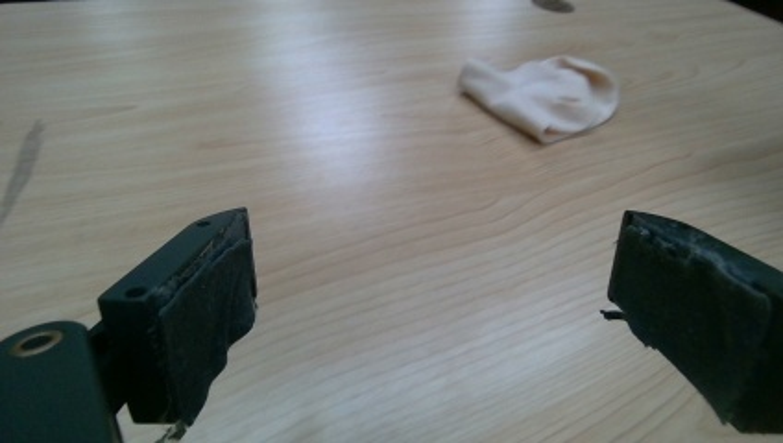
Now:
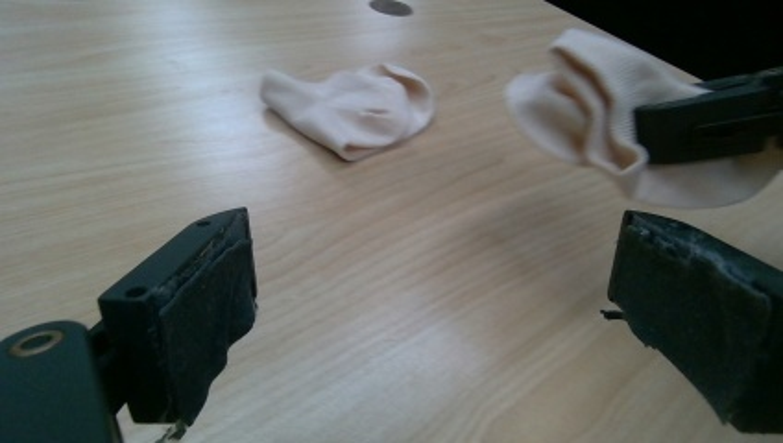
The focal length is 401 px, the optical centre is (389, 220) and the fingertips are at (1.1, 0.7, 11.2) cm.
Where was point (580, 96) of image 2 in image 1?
out of view
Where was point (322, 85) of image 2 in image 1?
[514, 74]
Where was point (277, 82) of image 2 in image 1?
[476, 69]
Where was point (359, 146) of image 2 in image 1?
[555, 131]
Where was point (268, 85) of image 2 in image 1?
[467, 72]
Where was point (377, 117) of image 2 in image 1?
[570, 105]
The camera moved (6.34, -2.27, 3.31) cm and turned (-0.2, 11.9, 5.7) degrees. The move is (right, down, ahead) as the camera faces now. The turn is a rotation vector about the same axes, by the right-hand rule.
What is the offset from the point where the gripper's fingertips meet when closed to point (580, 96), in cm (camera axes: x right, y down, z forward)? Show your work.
Match in image 1: out of view, so can't triangulate
Depth ≈ 15.2 cm
Right of the camera = (x - centre x) * depth / focal length = (580 - 389) * 15.2 / 401 = 7.2 cm
Down from the camera = (y - centre y) * depth / focal length = (96 - 220) * 15.2 / 401 = -4.7 cm
From the fingertips = (right, down, depth) - fingertips = (7.2, -4.7, 15.2) - (1.1, 0.7, 11.2) = (6.1, -5.4, 4.0) cm
Between the fingers? no
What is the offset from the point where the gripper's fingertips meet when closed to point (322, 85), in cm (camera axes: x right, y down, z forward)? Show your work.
Match in image 1: (514, 74)
Lens distortion: small
Corrected for the turn = (514, 74) rotated by (0.2, -11.9, -5.7) degrees = (413, 71)
Shift in x = 413 - 322 = 91 px
Pixels from centre = 413 - 389 = 24 px
Depth = (focal length * move right - pixels from centre * move ahead) / shift = (401 * 6.34 - 24 * 3.31) / 91 = (2542.34 - 79.44) / 91 = 2462.9 / 91 = 27.1 cm
Right of the camera = (x - centre x) * depth / focal length = (322 - 389) * 27.1 / 401 = -4.5 cm
Down from the camera = (y - centre y) * depth / focal length = (85 - 220) * 27.1 / 401 = -9.1 cm
From the fingertips = (right, down, depth) - fingertips = (-4.5, -9.1, 27.1) - (1.1, 0.7, 11.2) = (-5.6, -9.8, 15.9) cm
Between the fingers? no
